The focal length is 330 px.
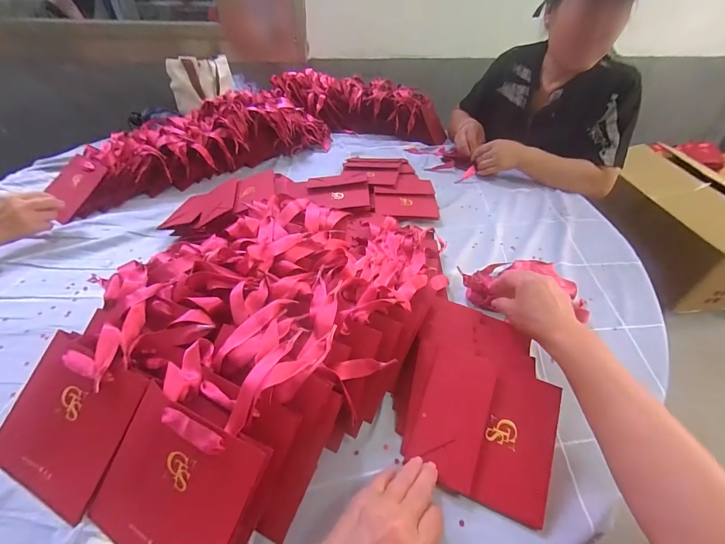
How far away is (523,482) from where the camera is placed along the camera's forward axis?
330 millimetres

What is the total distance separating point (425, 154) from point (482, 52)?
0.663m

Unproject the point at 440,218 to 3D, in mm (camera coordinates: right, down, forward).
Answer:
(175, -119, 735)

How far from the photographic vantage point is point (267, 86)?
1.251m

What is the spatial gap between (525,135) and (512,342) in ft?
2.657

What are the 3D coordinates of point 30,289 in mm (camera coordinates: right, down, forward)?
(-534, 29, 524)

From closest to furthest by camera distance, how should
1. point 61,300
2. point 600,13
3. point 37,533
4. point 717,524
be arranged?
1. point 717,524
2. point 37,533
3. point 61,300
4. point 600,13

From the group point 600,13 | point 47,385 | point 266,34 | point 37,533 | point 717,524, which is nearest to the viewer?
point 717,524

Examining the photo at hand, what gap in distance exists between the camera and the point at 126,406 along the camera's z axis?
1.043 ft

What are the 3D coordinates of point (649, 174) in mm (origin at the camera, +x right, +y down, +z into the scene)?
(1136, -385, 1292)

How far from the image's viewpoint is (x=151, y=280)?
409mm

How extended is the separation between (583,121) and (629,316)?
58.6 centimetres

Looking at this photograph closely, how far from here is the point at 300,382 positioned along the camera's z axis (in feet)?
1.027

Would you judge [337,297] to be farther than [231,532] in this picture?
Yes

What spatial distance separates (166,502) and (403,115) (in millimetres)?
1097

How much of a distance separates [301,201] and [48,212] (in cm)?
51.9

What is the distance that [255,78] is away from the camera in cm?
123.2

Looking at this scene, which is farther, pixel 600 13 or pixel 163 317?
pixel 600 13

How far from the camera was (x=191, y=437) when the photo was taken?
279 millimetres

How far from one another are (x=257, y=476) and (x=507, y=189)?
0.851 meters

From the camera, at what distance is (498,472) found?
335 millimetres

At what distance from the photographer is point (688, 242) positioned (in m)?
0.999

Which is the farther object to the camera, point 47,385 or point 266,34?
point 266,34
